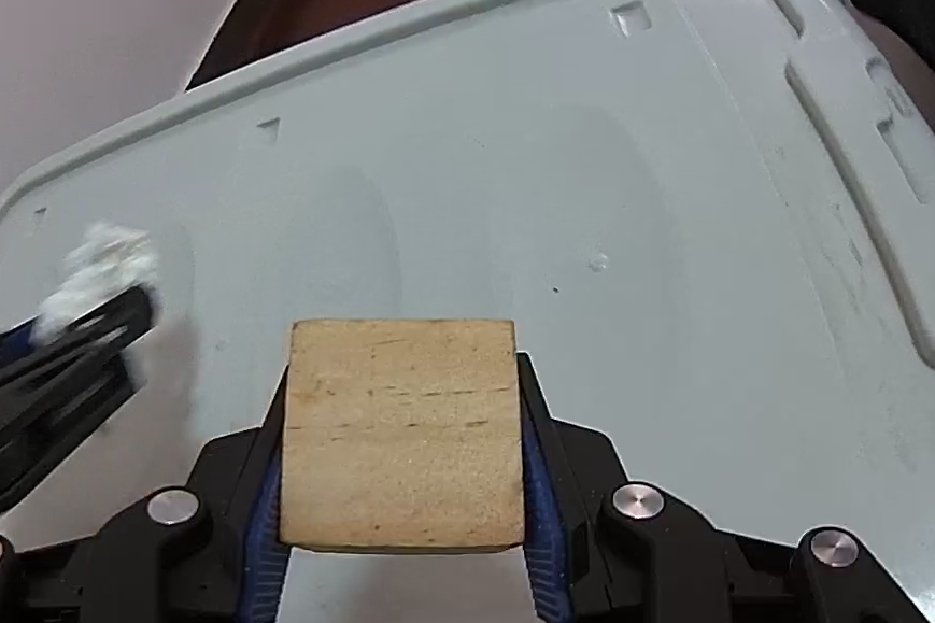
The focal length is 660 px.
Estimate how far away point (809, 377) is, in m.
0.18
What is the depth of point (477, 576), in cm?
19.1
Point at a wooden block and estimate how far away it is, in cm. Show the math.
Pixel: (399, 413)
Edges: (283, 435), (520, 435)
Size in the image = 520 - 283 = 237 px
True size: about 3.4 cm
Depth = focal length * true size / size in the image = 660 * 3.4 / 237 = 9.5 cm
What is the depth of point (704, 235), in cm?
23.7
